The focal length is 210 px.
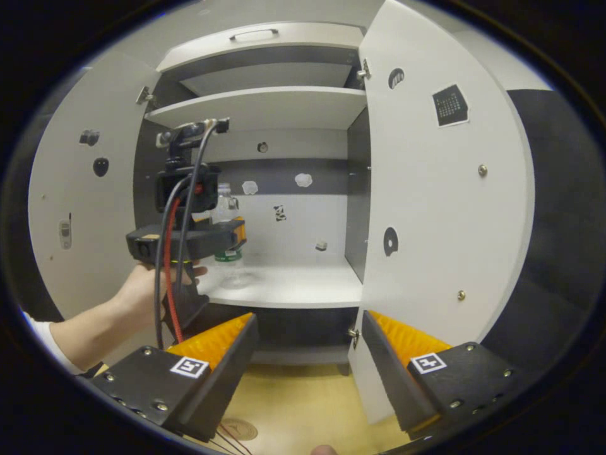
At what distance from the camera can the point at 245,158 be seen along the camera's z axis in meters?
0.557

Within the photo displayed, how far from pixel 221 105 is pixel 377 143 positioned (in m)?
0.336

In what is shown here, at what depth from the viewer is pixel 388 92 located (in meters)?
0.205

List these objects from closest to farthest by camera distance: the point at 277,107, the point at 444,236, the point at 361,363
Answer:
the point at 444,236, the point at 361,363, the point at 277,107

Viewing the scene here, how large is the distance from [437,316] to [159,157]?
2.018 feet

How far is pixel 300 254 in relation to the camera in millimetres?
608

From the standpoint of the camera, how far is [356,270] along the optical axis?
1.508ft

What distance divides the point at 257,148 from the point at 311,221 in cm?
30.1

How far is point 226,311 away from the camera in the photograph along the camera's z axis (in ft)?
1.888

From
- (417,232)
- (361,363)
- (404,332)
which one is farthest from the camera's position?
(361,363)

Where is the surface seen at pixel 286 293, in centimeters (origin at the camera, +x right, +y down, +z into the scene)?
(-3.2, 14.7, 37.8)

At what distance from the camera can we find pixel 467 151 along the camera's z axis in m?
0.101

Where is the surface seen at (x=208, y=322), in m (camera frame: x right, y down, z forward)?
(-0.296, 0.333, 0.513)

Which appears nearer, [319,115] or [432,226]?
[432,226]

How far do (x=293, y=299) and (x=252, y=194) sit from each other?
0.367 metres

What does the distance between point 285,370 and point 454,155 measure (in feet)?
2.201

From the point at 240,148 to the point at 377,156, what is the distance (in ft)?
1.414

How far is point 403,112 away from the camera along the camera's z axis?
183mm

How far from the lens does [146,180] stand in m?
0.347

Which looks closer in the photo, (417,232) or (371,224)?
(417,232)

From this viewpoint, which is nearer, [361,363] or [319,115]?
[361,363]

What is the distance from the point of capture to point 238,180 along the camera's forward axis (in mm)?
566

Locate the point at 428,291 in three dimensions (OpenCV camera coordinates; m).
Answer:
(0.120, 0.069, 0.156)
